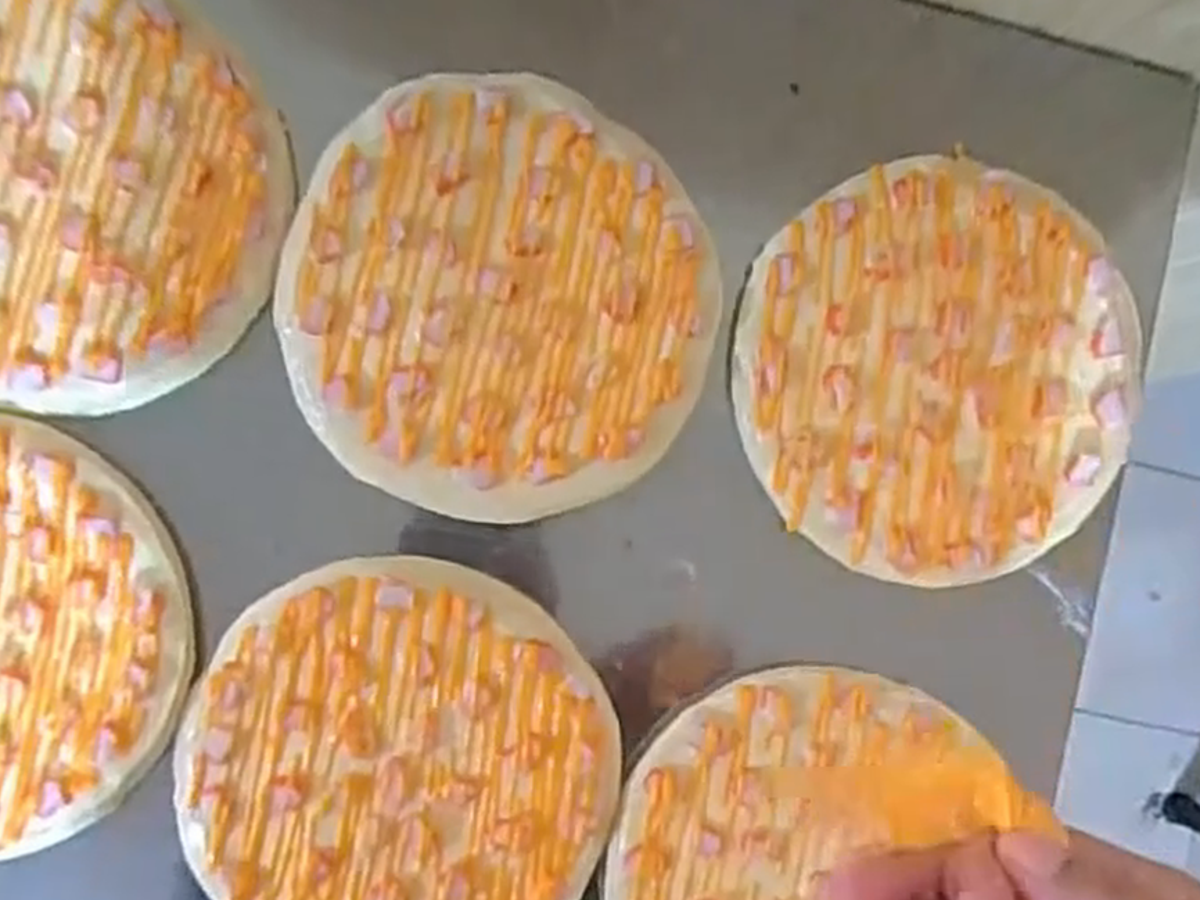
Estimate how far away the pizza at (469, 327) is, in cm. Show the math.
Edges: (497, 72), (497, 526)
Physical span ≈ 21.0 cm
Span in pixels = 526 − 72 = 454 px
Focal length ≈ 1100 px
Distance from the camera = focal length × physical span ÷ span in pixels = 1100 × 21.0 ÷ 454 = 50.9 cm
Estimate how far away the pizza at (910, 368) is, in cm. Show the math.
Edges: (935, 154), (935, 588)
Physical span ≈ 21.1 cm
Span in pixels = 588 − 154 = 434 px
Distance from the camera = focal length × physical span ÷ span in pixels = 1100 × 21.1 ÷ 434 = 53.5 cm
